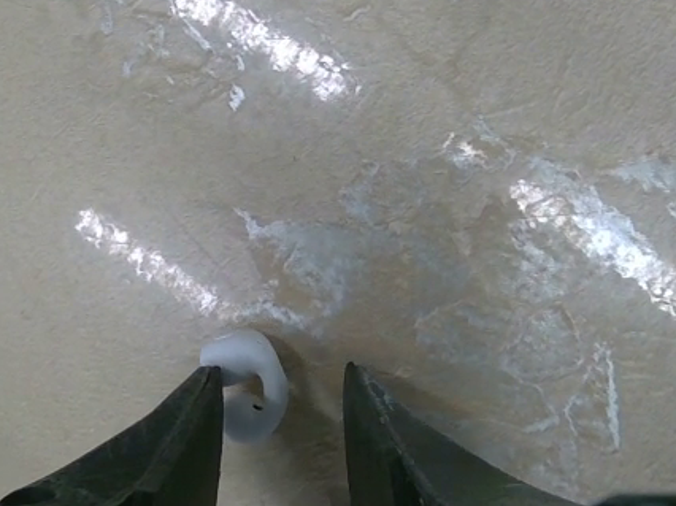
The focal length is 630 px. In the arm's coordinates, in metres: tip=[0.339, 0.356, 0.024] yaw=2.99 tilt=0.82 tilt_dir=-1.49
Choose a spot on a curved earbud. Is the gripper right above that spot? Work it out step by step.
Curved earbud: pixel (241, 356)
Going straight down, the gripper lands at: (289, 373)
Offset right in the image ≈ -0.012 m
Offset up in the image ≈ 0.004 m
Image right, in the arm's axes = (cos(yaw), sin(yaw)) = (cos(2.99), sin(2.99)) = (-0.989, 0.151)
Image up, in the arm's axes = (-sin(yaw), cos(yaw)) = (-0.151, -0.989)
Move = offset right · image right + offset up · image up = -0.012 · (-0.989, 0.151) + 0.004 · (-0.151, -0.989) = (0.011, -0.006) m
Goal = tip + move = (0.339, 0.356) + (0.011, -0.006) = (0.350, 0.350) m
Distance to move = √(0.011² + (-0.006)²) = 0.013 m
Lined up (within 0.02 m)? 0.013 < 0.02, so yes
